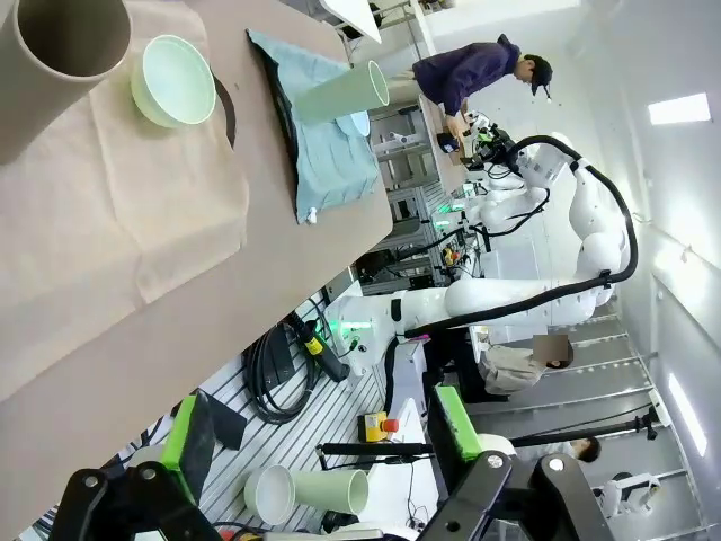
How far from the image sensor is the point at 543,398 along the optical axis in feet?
12.654

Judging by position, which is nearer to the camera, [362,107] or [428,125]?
[362,107]

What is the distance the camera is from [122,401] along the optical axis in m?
0.332

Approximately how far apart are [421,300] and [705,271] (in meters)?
2.682

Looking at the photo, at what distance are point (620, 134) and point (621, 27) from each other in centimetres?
130.4

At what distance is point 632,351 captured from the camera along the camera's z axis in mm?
4005

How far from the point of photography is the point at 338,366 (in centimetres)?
92.4

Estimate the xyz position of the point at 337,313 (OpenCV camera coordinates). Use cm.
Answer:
(-3.8, 8.8, 104.1)

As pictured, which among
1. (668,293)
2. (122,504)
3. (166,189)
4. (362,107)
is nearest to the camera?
(122,504)

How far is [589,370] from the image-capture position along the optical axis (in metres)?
3.972

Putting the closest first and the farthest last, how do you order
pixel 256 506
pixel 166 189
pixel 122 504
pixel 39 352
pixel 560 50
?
pixel 122 504 < pixel 39 352 < pixel 166 189 < pixel 256 506 < pixel 560 50

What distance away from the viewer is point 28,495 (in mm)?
219

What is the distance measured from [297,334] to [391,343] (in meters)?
0.309

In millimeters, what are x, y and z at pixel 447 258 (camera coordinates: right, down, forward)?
(601, -130, 2521)

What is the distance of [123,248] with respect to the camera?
34.6 centimetres

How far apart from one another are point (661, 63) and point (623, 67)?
87.4 centimetres

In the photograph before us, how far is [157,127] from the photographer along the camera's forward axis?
0.408 m

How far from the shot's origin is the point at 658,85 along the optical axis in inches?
89.76

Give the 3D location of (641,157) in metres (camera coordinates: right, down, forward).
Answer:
(2.769, -1.167, 3.103)

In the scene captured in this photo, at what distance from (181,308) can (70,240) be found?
15.5 centimetres

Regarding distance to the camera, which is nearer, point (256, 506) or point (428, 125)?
point (256, 506)

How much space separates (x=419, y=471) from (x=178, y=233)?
1.139 m

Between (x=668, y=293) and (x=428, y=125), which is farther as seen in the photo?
(x=668, y=293)
